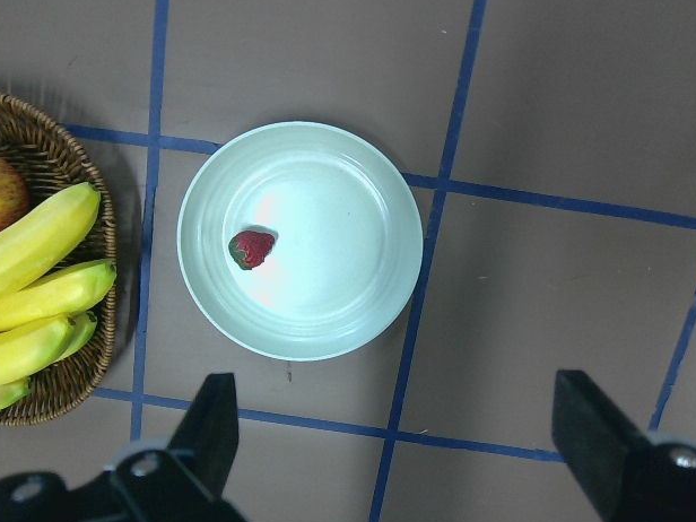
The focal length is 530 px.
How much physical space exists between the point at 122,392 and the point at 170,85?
28.0cm

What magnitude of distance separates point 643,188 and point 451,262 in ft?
0.551

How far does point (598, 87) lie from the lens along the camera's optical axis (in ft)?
1.349

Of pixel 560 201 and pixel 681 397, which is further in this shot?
pixel 681 397

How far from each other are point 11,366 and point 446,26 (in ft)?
1.364

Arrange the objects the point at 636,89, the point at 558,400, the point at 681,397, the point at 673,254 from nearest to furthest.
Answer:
1. the point at 558,400
2. the point at 636,89
3. the point at 673,254
4. the point at 681,397

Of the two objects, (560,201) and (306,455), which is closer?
(560,201)

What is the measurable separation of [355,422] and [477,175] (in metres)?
0.249

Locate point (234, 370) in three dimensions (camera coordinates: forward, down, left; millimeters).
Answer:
(483, 99, 103)

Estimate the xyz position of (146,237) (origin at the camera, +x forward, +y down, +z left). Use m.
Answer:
(0.453, -0.020, 0.172)

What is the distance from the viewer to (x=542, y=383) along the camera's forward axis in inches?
18.82

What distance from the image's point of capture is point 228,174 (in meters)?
0.422

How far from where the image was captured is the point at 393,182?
0.414 m

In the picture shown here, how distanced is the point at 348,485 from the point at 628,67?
441 millimetres

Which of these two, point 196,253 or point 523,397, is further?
point 523,397

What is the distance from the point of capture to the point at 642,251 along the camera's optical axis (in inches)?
17.47

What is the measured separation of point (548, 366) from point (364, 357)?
16.6cm

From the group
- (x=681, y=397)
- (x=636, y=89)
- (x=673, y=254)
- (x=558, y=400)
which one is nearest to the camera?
(x=558, y=400)

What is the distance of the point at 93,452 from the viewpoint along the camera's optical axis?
0.511m

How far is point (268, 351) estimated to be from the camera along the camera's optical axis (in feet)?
1.472

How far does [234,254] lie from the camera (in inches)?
16.76

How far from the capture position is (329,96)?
0.419 metres

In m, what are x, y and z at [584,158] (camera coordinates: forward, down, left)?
(0.425, -0.083, -0.192)
